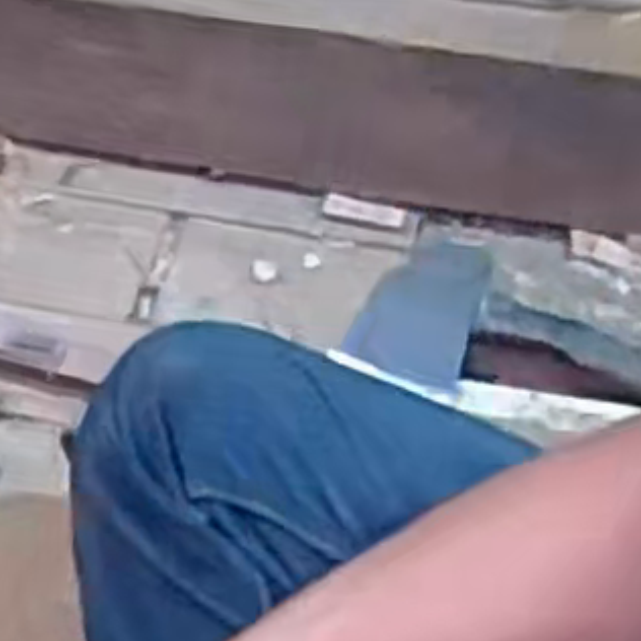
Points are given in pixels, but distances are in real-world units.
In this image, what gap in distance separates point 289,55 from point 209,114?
0.068 meters

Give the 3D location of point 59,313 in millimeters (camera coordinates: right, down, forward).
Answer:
(-171, -5, 870)

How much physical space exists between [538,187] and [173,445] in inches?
17.56

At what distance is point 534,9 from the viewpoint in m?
0.912

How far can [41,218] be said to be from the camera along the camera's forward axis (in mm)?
923

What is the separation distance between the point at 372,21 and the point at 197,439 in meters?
0.427

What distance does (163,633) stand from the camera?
534 millimetres

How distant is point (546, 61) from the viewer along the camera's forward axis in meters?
0.872

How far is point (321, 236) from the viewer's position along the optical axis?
3.068 feet

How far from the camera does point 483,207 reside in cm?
93.9

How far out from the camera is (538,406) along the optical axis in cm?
83.5

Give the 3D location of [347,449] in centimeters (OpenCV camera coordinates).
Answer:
(1.1, 5.3, 55.3)

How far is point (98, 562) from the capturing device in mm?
552

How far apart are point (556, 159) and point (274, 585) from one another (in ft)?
1.505

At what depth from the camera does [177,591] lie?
0.535 m

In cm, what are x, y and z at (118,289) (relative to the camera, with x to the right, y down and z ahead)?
(-13.5, -2.1, 88.9)
